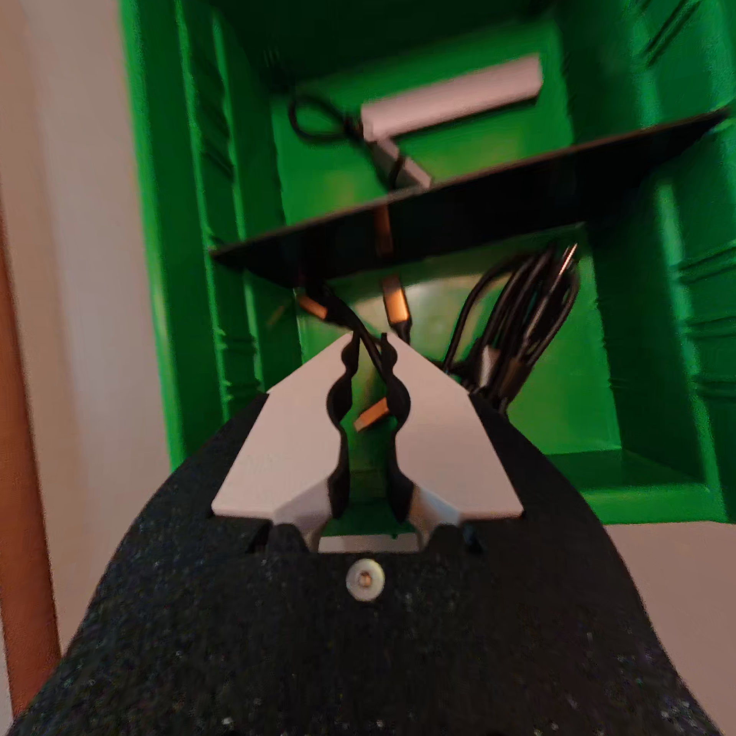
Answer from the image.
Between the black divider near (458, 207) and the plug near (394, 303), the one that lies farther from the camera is the plug.
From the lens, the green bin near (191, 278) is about 13.1 cm away.
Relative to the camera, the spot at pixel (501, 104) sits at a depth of 18.4 cm.
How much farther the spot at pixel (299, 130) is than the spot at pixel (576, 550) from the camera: 14.9 cm.
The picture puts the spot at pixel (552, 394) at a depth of 18.3 cm.
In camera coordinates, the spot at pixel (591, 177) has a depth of 13.2 cm.
